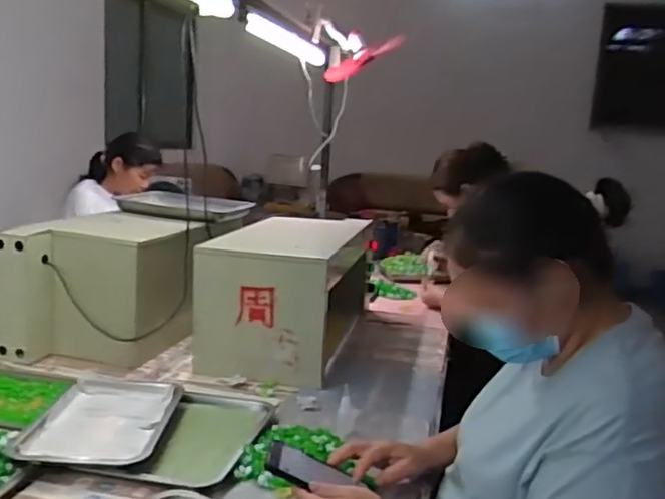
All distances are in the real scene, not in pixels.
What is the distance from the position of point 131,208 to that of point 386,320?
714 mm

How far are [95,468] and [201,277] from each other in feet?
1.502

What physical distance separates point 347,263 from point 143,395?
547mm

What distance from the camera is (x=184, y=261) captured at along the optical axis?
1418mm

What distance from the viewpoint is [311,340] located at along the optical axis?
1.241 m

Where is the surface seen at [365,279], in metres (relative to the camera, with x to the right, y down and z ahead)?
(0.086, 0.078, 1.695)

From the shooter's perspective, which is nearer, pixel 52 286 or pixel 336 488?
pixel 336 488

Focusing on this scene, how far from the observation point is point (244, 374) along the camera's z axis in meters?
1.299

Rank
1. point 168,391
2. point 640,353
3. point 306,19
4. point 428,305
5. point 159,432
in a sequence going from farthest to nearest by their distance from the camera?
point 306,19, point 428,305, point 168,391, point 159,432, point 640,353

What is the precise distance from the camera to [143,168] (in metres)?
2.181

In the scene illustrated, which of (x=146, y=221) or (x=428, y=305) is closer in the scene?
(x=146, y=221)

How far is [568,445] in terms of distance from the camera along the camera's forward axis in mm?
652

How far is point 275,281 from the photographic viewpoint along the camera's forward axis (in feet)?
4.104

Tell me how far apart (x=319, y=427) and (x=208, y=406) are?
229mm

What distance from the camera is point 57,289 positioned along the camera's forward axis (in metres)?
1.357

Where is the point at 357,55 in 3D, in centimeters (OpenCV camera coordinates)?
(7.8, -61.8, 203.7)

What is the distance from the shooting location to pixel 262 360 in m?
1.287

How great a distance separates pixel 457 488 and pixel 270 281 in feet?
1.886

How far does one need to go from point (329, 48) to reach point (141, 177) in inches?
30.48

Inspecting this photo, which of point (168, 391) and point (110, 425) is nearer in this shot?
point (110, 425)

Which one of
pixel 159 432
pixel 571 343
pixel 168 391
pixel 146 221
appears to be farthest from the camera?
pixel 146 221

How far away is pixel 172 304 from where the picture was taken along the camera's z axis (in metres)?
1.374

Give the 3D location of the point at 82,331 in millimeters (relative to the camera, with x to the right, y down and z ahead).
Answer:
(-526, 172, 1345)
